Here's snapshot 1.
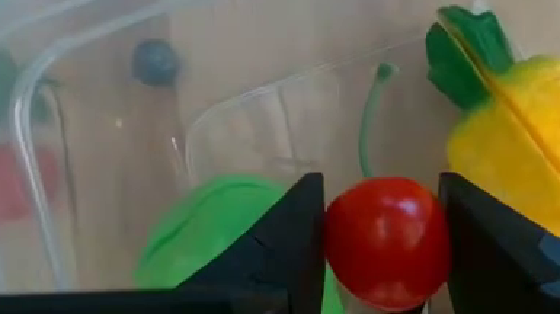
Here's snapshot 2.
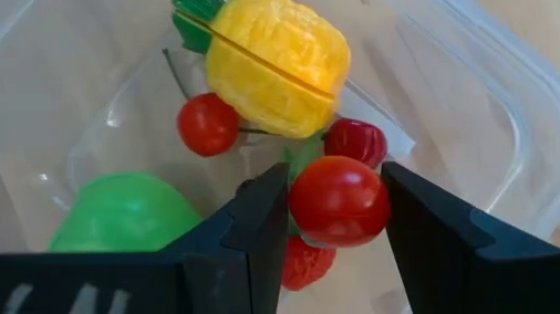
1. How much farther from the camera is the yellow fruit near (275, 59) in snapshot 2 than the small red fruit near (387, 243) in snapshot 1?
3.7 centimetres.
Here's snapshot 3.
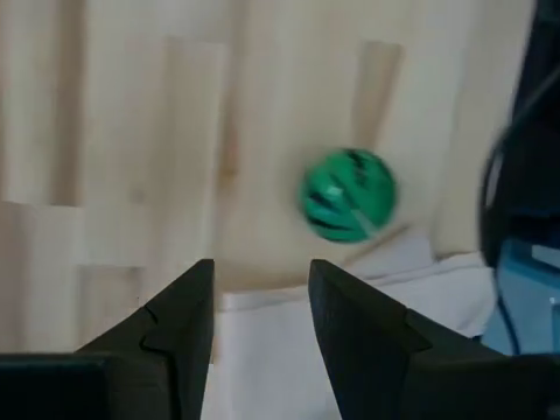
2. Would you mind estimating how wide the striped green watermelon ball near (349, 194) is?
5.8 centimetres.
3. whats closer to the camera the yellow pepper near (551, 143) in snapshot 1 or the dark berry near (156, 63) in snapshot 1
The yellow pepper.
